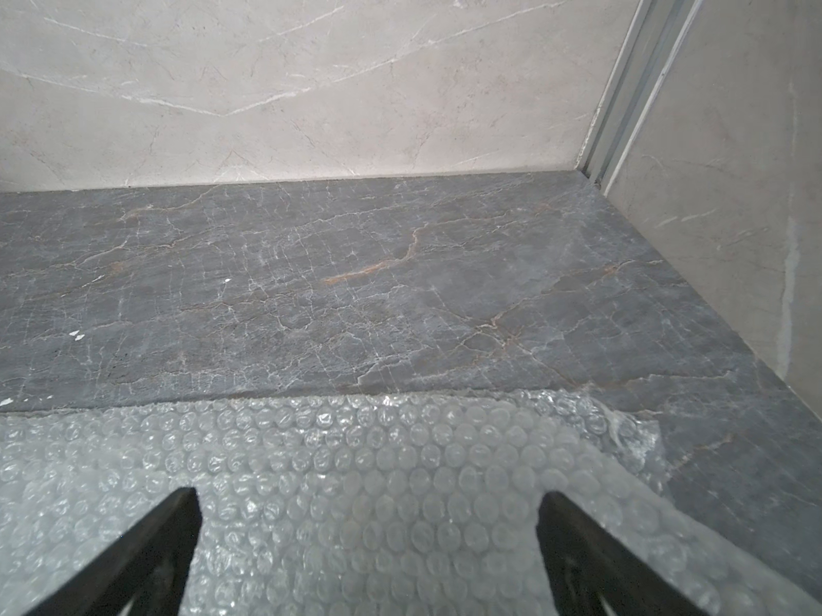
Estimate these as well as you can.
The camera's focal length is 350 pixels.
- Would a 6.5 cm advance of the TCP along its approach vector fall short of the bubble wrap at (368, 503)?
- nope
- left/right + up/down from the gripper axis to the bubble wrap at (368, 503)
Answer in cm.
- left 0.5 cm, down 6.7 cm
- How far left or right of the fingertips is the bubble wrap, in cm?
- left 0.5 cm
